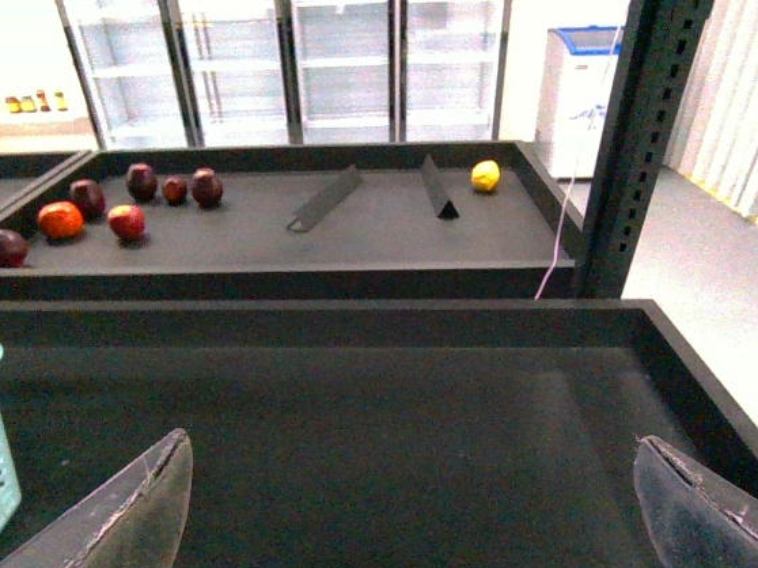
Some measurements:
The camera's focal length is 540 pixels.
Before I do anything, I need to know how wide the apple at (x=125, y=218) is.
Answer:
About 0.068m
